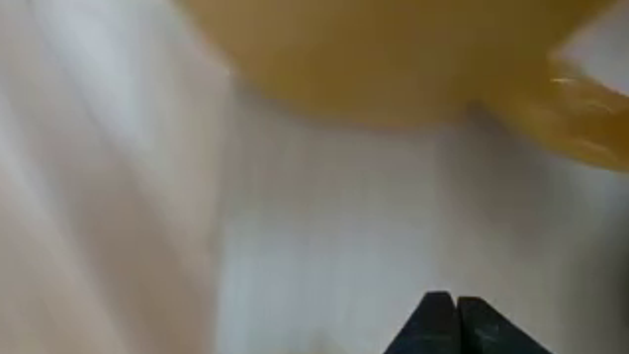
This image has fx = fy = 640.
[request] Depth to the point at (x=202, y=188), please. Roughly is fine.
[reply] 0.28 m
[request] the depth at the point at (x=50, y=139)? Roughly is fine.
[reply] 0.27 m
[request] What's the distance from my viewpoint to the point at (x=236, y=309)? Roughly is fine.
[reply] 0.27 m
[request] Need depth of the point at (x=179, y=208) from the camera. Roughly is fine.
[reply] 0.28 m
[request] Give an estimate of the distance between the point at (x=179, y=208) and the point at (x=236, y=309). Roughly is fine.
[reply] 0.05 m
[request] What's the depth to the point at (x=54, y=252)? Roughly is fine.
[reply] 0.26 m
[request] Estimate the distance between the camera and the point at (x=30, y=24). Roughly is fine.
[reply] 0.28 m
